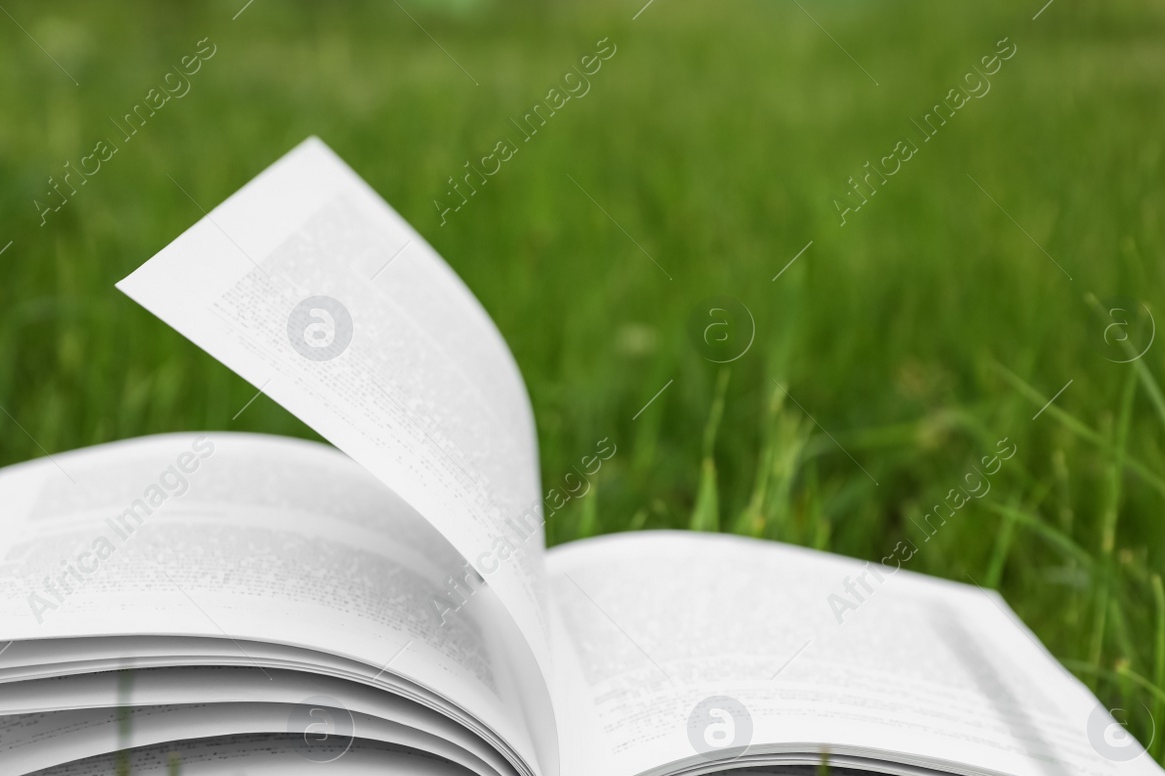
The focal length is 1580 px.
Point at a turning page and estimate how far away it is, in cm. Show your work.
Position in the image: (371, 359)
Endpoints: (227, 200), (544, 671)
Apparent size = √((544 − 227)² + (671 − 200)²) = 568 px
Actual size ≈ 11.2 cm
Distance = focal length × actual size / apparent size = 1580 × 11.2 / 568 = 31.2 cm
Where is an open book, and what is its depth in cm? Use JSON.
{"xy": [440, 643], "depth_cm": 30.0}
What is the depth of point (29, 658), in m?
0.280
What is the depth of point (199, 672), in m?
0.287
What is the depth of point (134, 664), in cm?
28.0
